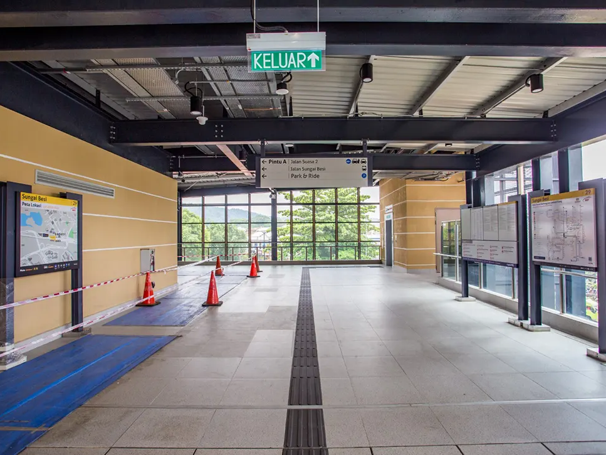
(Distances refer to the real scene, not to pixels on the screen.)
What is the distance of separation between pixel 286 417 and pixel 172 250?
7.16 m

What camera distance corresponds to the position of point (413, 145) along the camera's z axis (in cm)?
752

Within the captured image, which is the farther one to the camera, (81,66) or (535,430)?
(81,66)

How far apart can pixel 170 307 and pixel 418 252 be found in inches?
366

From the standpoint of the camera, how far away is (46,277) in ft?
14.9

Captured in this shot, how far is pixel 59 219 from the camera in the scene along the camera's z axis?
4551mm

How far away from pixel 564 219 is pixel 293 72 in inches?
159

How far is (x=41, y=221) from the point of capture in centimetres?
425

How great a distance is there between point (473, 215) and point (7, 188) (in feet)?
24.3

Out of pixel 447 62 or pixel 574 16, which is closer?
pixel 574 16

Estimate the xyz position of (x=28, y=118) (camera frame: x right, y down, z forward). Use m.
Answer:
(-3.46, -1.37, 4.24)

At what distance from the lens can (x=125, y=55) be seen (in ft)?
10.3

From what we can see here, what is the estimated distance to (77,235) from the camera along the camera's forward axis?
491 centimetres

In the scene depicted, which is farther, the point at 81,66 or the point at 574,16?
the point at 81,66

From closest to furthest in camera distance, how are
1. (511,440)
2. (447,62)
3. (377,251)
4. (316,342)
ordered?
(511,440) → (447,62) → (316,342) → (377,251)

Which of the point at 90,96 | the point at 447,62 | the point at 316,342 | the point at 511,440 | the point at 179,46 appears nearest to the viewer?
the point at 511,440

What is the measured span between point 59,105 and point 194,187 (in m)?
11.9

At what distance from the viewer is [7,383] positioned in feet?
10.9

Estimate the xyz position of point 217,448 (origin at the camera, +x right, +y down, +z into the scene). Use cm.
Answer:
(-58, 152, 229)

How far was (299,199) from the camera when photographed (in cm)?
1749

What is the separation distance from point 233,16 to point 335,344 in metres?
3.82

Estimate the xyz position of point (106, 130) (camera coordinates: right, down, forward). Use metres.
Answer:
(-3.38, -1.67, 5.78)

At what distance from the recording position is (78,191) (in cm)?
517
